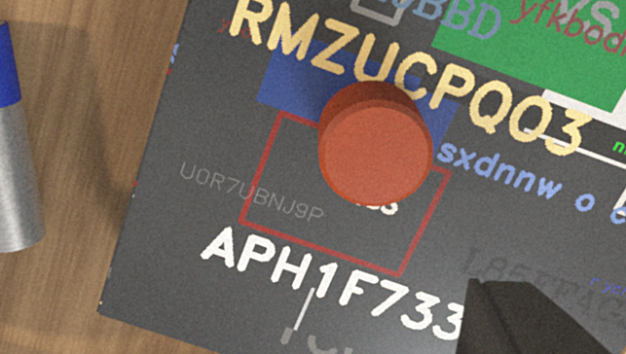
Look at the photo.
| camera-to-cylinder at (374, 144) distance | 6.0 inches. |
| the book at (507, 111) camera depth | 6.8 inches. |
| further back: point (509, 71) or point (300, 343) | Point (300, 343). |
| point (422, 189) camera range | 7.1 inches. |
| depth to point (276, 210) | 7.2 inches. |
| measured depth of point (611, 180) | 7.0 inches. |
